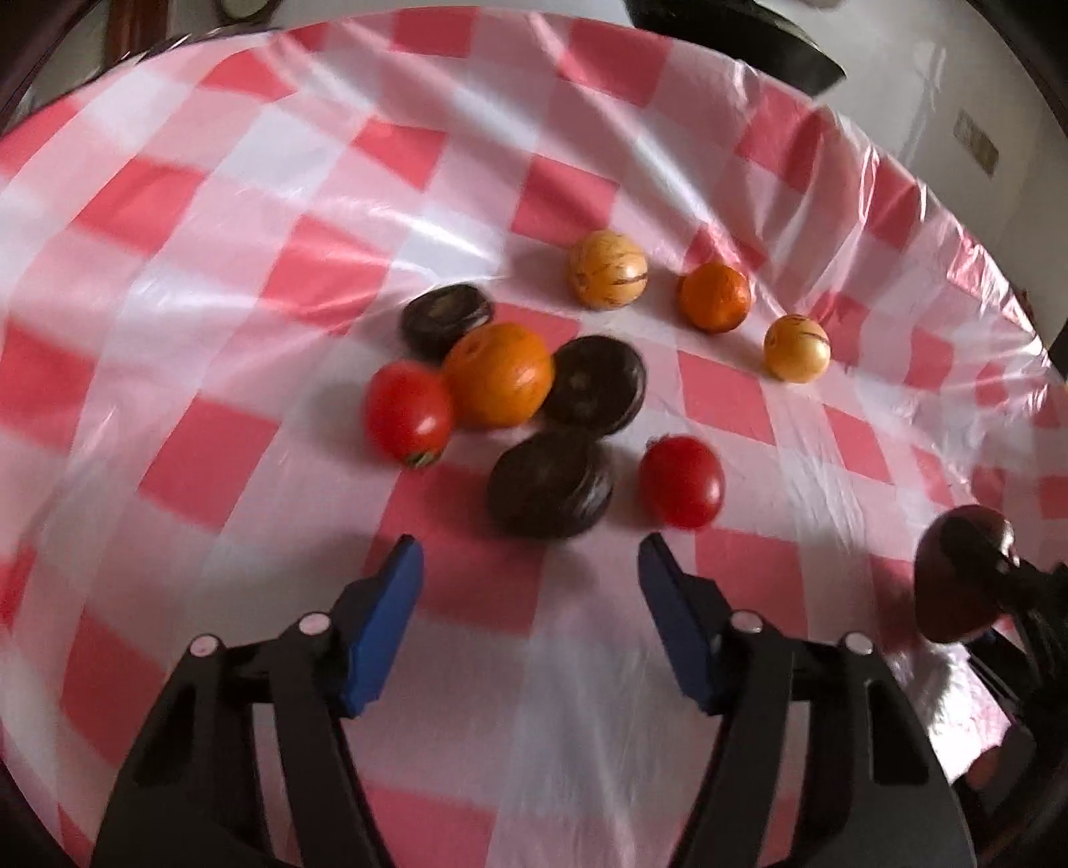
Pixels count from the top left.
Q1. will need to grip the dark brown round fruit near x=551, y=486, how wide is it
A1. 4.0 cm

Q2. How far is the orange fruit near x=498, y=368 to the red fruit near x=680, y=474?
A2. 7.2 cm

